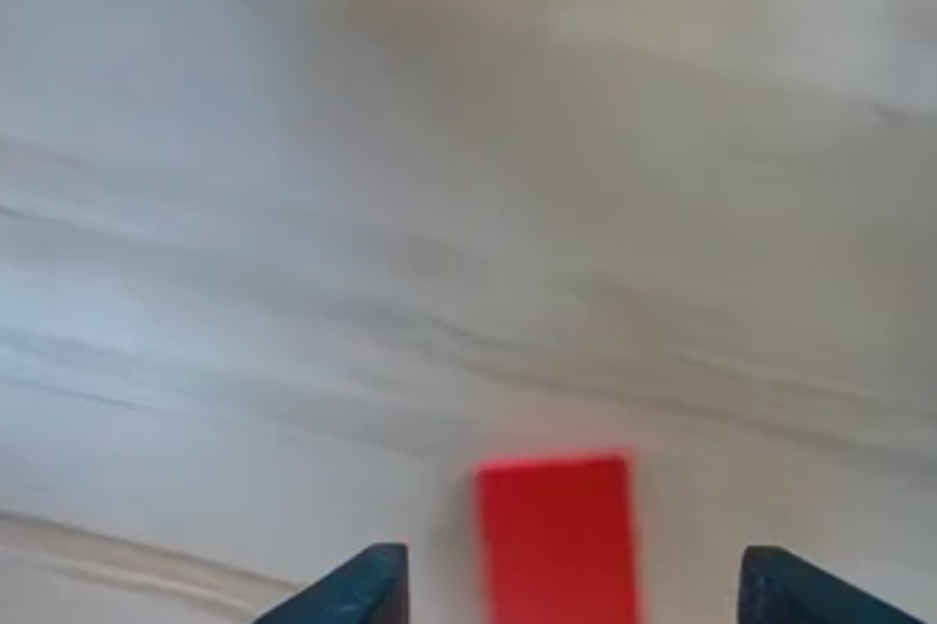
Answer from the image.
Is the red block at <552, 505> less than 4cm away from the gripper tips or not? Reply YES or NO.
NO
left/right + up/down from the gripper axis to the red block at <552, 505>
0.1cm left, then 2.2cm down
